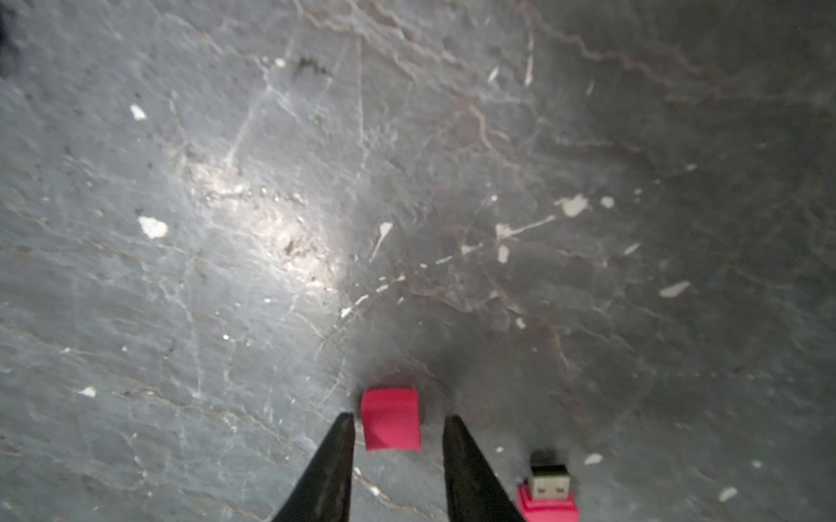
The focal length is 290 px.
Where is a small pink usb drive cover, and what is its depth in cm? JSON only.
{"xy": [392, 419], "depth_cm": 9.3}
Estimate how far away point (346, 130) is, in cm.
7.2
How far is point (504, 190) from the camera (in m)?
0.075
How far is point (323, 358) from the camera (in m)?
0.096
